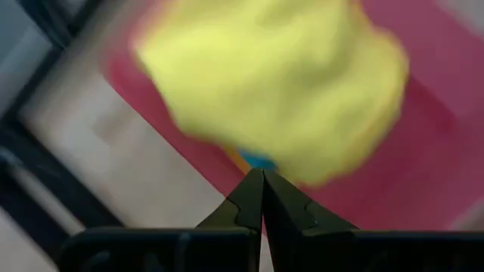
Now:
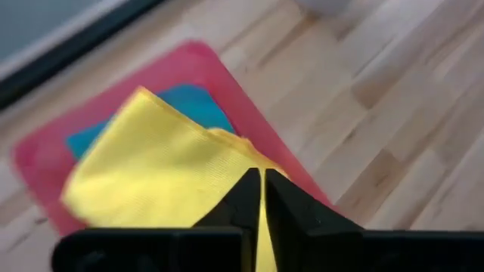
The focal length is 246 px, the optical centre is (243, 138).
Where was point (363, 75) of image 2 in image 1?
out of view
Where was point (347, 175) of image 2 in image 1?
out of view
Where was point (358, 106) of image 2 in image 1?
out of view
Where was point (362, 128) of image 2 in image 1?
out of view
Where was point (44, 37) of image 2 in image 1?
out of view
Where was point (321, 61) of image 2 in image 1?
out of view
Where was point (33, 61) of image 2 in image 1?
out of view
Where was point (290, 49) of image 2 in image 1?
out of view
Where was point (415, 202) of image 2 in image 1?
out of view
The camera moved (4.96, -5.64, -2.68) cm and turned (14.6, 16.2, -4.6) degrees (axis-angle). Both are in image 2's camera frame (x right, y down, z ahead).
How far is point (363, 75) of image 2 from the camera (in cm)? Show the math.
Same point in image 1: out of view, so can't triangulate
Depth ≈ 33.9 cm
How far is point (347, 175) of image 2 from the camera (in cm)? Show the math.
Same point in image 1: out of view, so can't triangulate
Depth ≈ 30.6 cm
